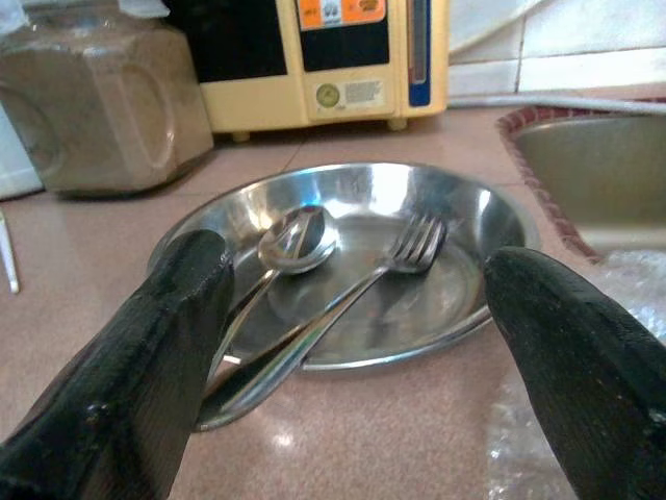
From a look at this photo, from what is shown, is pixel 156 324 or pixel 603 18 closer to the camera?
pixel 156 324

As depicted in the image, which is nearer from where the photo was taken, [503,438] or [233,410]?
[233,410]

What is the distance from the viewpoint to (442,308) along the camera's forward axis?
0.18 m

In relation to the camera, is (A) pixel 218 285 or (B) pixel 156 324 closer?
(B) pixel 156 324

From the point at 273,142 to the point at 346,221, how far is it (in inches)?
8.00

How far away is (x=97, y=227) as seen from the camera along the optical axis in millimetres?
290

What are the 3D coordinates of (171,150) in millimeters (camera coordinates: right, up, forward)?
(-126, 75, 318)

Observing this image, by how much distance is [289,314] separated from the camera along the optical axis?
0.614 ft

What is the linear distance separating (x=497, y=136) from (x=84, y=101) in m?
0.32

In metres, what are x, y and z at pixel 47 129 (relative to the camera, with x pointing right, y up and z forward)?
(-0.205, 0.084, 0.295)

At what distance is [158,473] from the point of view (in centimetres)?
6.5

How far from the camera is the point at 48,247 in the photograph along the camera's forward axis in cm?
27.2

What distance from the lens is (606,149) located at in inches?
16.55

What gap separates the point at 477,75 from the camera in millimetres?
484

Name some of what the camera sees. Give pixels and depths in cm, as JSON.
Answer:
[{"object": "fork", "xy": [414, 246], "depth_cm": 21.5}, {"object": "spoon", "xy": [298, 235], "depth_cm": 21.0}]

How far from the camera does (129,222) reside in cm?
29.3

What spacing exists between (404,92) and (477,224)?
0.621 ft

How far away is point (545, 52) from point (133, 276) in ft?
1.57
